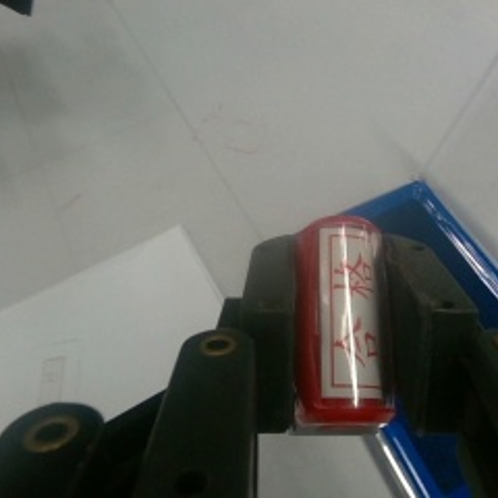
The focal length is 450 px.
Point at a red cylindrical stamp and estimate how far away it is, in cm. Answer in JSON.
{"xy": [343, 366], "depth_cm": 8.2}
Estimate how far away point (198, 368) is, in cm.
6.4
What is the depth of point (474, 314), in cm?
7.2
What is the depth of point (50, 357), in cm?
20.5
